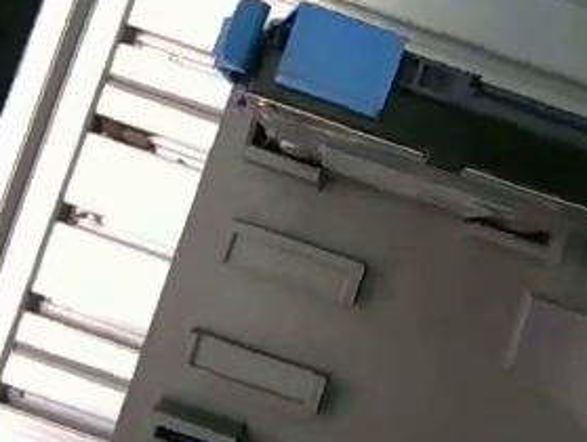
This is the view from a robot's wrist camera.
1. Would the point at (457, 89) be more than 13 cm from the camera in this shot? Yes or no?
yes
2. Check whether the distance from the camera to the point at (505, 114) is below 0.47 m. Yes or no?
yes
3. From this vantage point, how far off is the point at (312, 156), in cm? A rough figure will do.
around 29 cm
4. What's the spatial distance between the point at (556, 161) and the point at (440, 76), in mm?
around 34 mm
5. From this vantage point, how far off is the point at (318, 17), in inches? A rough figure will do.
around 8 in
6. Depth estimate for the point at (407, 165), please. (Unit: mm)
around 217 mm
